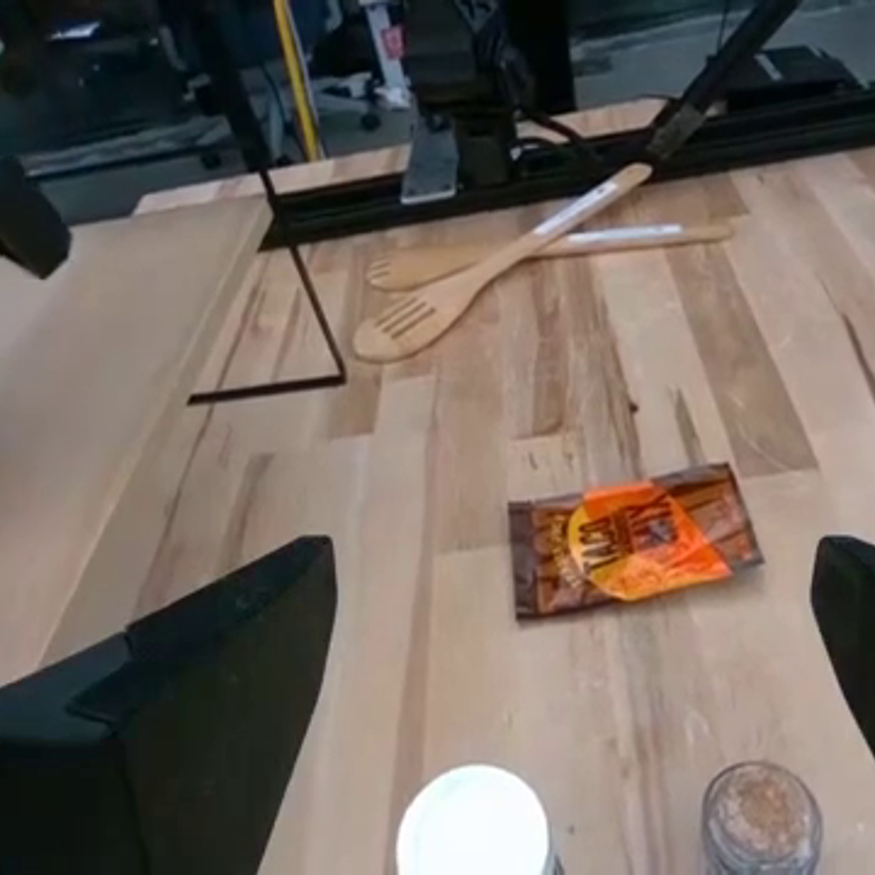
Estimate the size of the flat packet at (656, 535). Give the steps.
Real size ~ 12.3 cm
Edges: (513, 564), (747, 518)
Size in pixels = sqrt((747 - 513)**2 + (564 - 518)**2) = 238 px
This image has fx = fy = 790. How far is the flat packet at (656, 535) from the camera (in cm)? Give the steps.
Distance from the camera = focal length * real size / size in pixels = 790 * 12.3 / 238 = 40.8 cm
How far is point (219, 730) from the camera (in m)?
0.073
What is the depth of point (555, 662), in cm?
37.8
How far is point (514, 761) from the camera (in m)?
0.347
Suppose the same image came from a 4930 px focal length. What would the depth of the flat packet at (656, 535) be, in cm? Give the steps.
Distance from the camera = focal length * real size / size in pixels = 4930 * 12.3 / 238 = 254.8 cm
